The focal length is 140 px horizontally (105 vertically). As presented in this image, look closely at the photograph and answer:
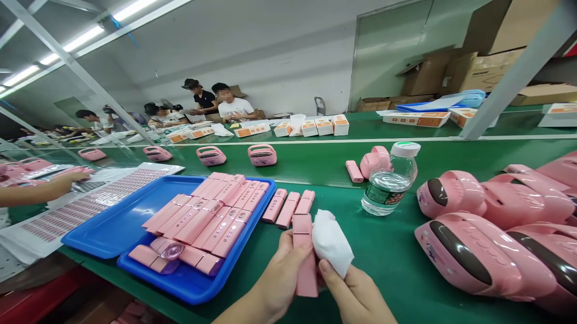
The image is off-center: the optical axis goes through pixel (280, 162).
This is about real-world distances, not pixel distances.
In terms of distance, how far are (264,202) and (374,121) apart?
104.4 cm

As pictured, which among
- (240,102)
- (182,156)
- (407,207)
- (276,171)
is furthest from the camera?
(240,102)

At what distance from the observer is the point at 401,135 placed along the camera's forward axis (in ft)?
3.02

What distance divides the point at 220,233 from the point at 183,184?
1.426 feet

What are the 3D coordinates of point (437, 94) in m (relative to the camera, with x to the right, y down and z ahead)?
(2.182, -1.256, 1.967)

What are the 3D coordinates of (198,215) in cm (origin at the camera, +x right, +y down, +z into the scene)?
(-19.6, 16.7, 33.3)

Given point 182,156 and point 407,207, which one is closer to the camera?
point 407,207

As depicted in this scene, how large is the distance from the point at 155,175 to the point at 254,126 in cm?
72.0

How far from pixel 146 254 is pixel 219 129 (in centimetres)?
113.5

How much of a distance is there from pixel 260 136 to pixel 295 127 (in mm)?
309

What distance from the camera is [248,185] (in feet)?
1.43

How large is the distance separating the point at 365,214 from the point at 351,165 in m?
0.21

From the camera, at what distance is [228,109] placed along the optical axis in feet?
5.76

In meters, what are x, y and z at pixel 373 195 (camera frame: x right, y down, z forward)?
(0.190, 0.091, 0.292)

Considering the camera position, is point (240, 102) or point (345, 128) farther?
point (240, 102)

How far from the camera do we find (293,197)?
1.274ft

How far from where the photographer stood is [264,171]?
63.7 cm

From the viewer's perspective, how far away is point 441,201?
27.2 centimetres

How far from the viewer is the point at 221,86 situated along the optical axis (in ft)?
5.09

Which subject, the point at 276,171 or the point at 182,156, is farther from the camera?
the point at 182,156

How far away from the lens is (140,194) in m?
0.55

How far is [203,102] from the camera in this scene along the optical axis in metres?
2.15

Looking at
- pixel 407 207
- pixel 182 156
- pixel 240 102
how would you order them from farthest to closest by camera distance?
pixel 240 102 → pixel 182 156 → pixel 407 207
